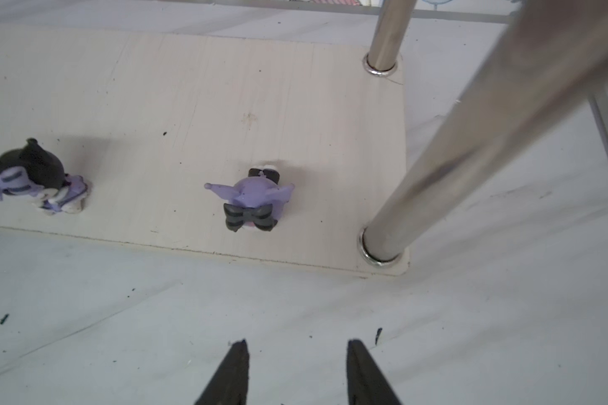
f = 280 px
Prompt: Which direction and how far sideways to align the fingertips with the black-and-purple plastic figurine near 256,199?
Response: left: 2.1 cm

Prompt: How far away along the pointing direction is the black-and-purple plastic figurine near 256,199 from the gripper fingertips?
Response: approximately 8.9 cm

